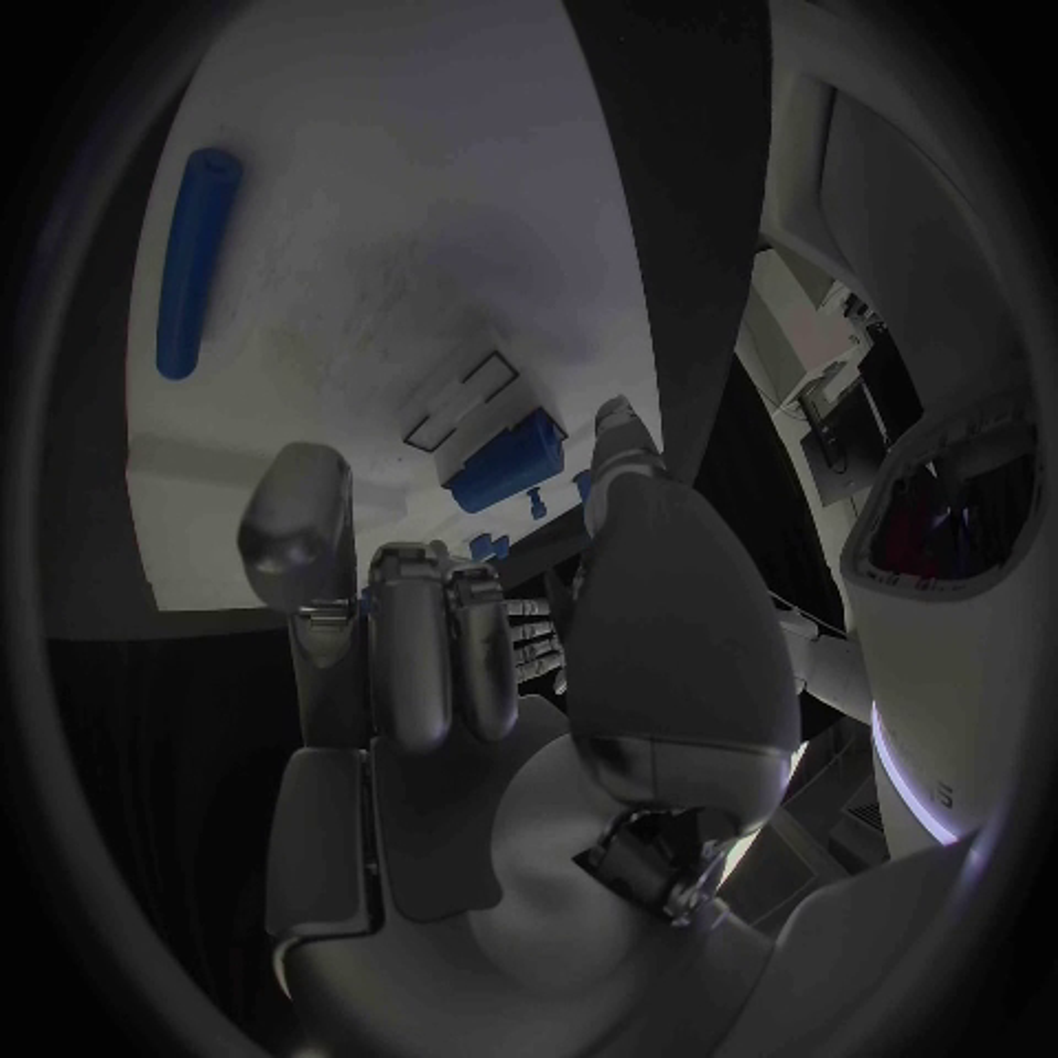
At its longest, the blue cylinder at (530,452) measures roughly 0.06 m.
